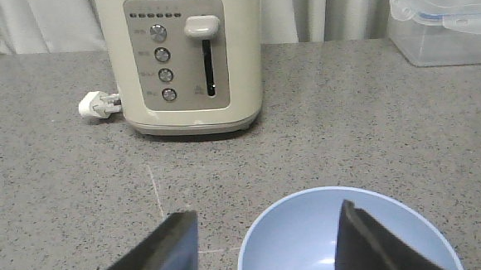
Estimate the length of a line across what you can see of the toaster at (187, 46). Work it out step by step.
True size: about 14.0 cm
Opposite edges: (107, 49), (259, 44)
Size in pixels = sqrt((259 - 107)^2 + (49 - 44)^2) = 152 px
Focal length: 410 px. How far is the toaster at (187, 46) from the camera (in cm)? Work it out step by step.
Depth = focal length * true size / size in pixels = 410 * 14.0 / 152 = 37.8 cm
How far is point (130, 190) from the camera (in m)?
0.379
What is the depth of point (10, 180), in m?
0.394
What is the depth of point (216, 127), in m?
0.419
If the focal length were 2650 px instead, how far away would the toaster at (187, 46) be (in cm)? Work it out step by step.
Depth = focal length * true size / size in pixels = 2650 * 14.0 / 152 = 244.1 cm
